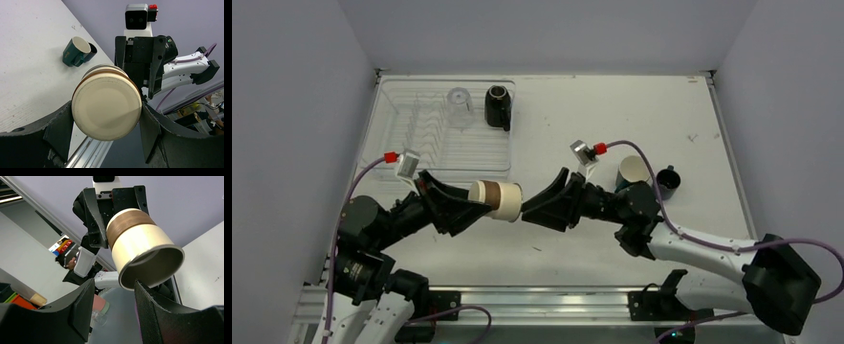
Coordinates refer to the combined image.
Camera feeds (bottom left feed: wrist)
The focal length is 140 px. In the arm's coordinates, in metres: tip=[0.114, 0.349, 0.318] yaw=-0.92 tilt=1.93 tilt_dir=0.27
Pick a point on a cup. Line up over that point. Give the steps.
Cup: pixel (140, 251)
Where the gripper would land: (120, 285)
Error right in the picture: about 0.042 m
Error up in the picture: about -0.014 m (measured in the arm's xy plane; from this camera angle, the point appears above the landing spot)
Picture right, in the arm's axes = (cos(yaw), sin(yaw)) = (cos(-0.92), sin(-0.92)) = (0.606, -0.796)
Picture up, in the arm's axes = (-sin(yaw), cos(yaw)) = (0.796, 0.606)
Move = error right * picture right + error up * picture up = 0.042 * (0.606, -0.796) + (-0.014) * (0.796, 0.606) = (0.014, -0.042) m
Goal = tip + move = (0.114, 0.349) + (0.014, -0.042) = (0.128, 0.307) m
Length of the move = sqrt(0.014^2 + (-0.042)^2) = 0.044 m
Lined up already (within 0.02 m)? 0.044 >= 0.02, so no
